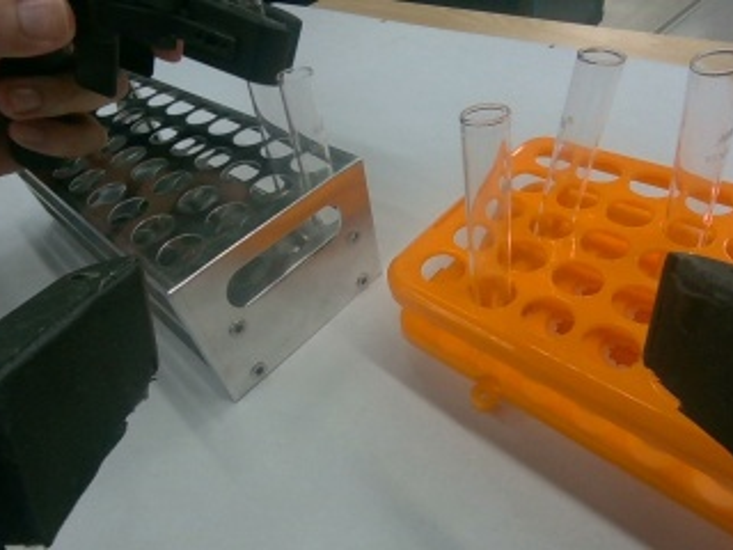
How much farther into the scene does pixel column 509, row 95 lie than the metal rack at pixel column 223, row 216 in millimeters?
Just about 181 mm.
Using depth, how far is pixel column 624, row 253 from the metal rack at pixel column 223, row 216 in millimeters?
That's roughly 160 mm.
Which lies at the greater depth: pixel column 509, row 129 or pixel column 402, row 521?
Pixel column 402, row 521 is the more distant one.
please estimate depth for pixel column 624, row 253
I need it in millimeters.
Estimated at 190 mm.
